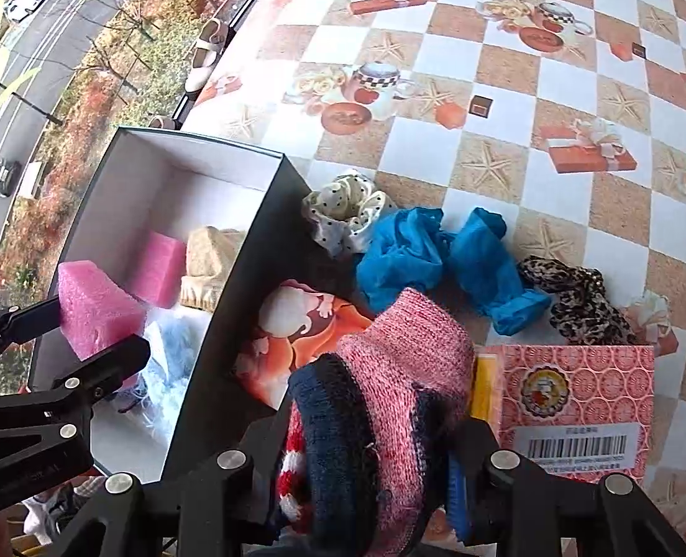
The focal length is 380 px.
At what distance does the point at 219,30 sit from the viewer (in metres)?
0.839

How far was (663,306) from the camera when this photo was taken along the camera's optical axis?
250 mm

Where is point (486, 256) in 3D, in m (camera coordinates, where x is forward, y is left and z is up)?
(0.246, -0.096, 0.015)

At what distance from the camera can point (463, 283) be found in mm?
257

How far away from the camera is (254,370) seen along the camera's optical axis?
26.1 centimetres

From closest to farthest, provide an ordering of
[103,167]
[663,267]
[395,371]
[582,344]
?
[395,371]
[582,344]
[663,267]
[103,167]

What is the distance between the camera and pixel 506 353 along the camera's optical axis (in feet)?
0.481

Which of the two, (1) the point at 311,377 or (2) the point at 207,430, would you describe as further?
(2) the point at 207,430

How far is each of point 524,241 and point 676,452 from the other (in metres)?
0.250

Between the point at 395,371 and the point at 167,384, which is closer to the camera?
the point at 395,371

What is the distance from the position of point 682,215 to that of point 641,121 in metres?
0.108

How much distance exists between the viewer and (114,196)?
336mm

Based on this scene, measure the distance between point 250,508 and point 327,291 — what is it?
26.6 cm

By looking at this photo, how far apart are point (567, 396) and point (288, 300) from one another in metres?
0.189

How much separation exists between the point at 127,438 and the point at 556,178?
18.71 inches

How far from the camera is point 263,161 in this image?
0.276 meters

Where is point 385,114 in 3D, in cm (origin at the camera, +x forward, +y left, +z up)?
(35.0, -4.0, 16.1)

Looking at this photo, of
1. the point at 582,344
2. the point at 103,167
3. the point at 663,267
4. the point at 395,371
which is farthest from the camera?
the point at 103,167

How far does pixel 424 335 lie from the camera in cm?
11.1

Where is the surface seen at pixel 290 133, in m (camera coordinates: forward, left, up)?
(0.373, 0.055, 0.149)

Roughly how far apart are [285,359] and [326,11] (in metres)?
0.420

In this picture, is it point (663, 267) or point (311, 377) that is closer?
point (311, 377)

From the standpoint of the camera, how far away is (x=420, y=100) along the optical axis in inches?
13.55
